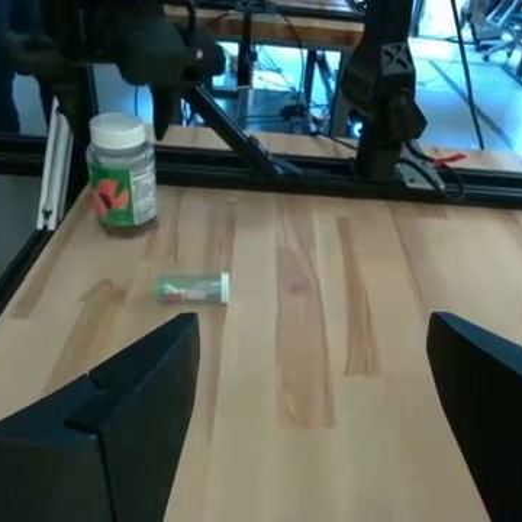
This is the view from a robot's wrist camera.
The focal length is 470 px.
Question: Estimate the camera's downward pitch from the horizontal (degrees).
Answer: 38

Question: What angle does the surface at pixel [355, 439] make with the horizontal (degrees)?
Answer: 0

